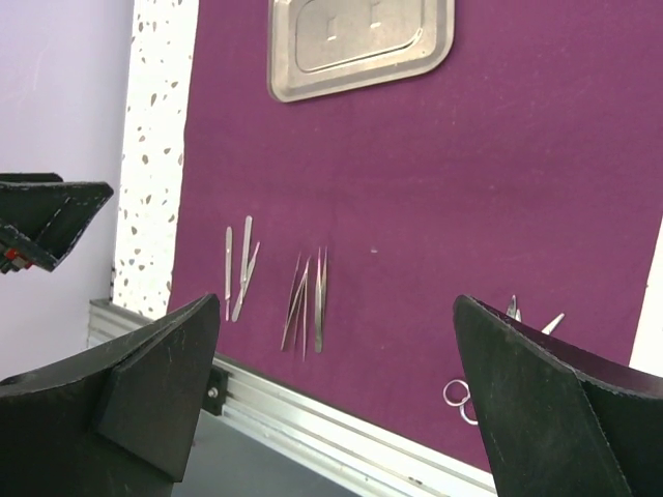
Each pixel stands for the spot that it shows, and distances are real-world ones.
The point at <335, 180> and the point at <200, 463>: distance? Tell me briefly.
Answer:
About 19.0 inches.
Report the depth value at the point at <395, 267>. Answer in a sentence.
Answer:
It's roughly 17.7 inches from the lens.
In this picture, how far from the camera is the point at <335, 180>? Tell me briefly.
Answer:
Roughly 19.4 inches.
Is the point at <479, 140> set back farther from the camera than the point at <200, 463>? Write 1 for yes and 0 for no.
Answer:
0
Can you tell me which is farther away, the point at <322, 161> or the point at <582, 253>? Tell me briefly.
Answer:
the point at <322, 161>
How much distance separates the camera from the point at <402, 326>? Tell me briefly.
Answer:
Around 17.6 inches.
